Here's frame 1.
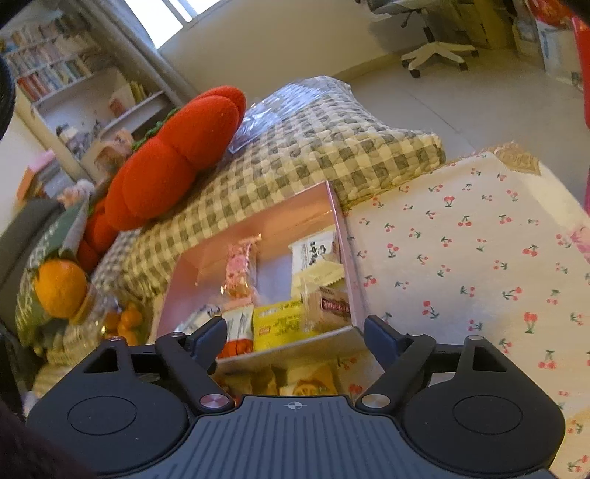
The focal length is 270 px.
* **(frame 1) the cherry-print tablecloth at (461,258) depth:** 21 cm
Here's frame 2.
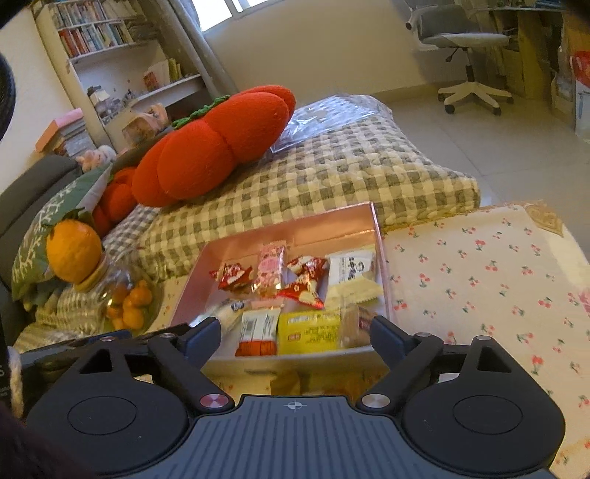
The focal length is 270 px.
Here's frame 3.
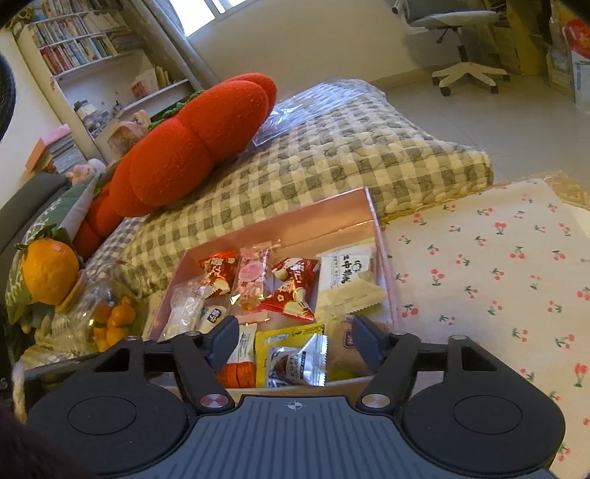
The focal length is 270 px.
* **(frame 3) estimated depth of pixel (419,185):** 27 cm
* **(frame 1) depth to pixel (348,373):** 21 cm
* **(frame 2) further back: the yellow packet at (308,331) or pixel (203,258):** Pixel (203,258)
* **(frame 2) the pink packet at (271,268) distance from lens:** 33 cm
